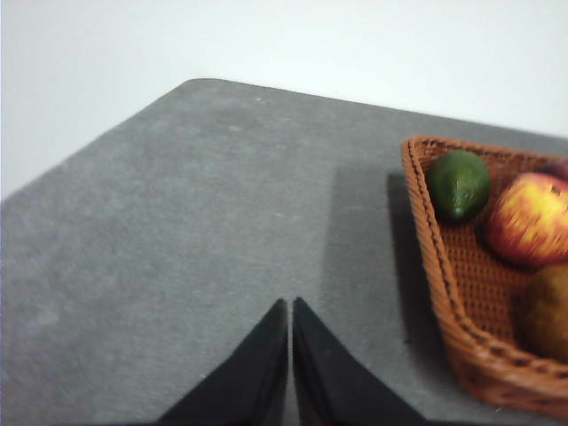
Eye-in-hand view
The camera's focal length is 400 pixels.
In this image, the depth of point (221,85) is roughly 68.8 cm.
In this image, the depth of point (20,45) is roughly 70.0 cm.
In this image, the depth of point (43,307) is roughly 25.3 cm.
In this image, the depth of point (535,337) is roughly 25.1 cm.
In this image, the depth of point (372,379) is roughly 7.9 cm.
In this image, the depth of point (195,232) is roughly 33.7 cm.
